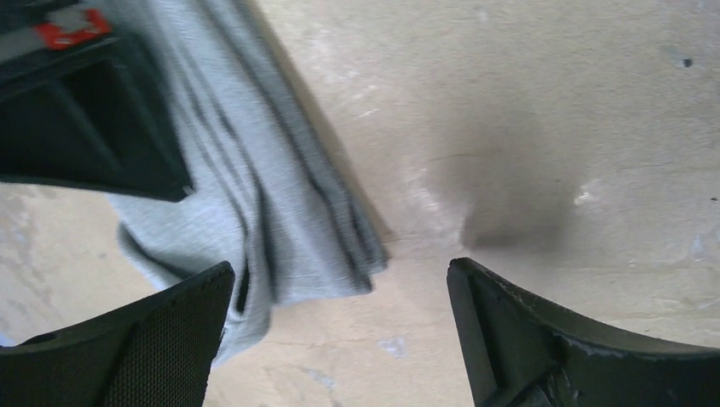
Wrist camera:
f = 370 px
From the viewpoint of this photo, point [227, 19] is 0.150 meters away.
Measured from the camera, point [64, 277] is 0.319 meters away.
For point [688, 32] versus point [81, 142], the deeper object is point [81, 142].
